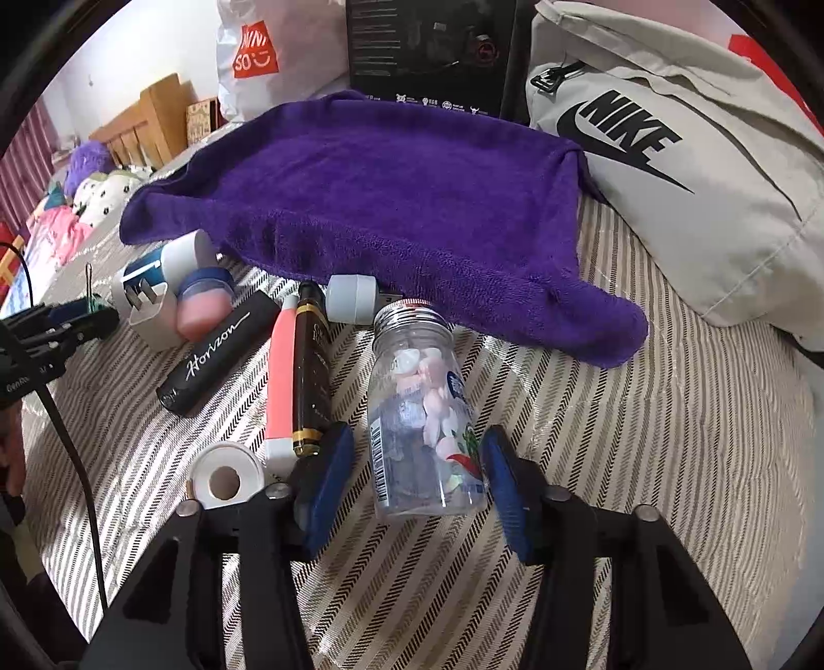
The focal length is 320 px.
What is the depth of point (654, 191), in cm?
15.6
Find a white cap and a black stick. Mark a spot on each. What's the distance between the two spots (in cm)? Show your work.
White cap: at (353, 299), depth: about 13.7 cm
Black stick: at (219, 358), depth: about 13.1 cm
Difference in the image plane: about 7.2 cm
Depth difference = 13.7 - 13.1 = 0.6 cm
Total distance = sqrt(difference in the image plane^2 + depth difference^2) = sqrt(7.2^2 + 0.6^2) = 7.2 cm
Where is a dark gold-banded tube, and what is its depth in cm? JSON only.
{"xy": [313, 371], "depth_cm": 12.0}
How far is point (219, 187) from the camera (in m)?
0.223
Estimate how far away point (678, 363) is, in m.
0.144
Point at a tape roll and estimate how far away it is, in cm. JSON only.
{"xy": [225, 477], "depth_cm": 8.5}
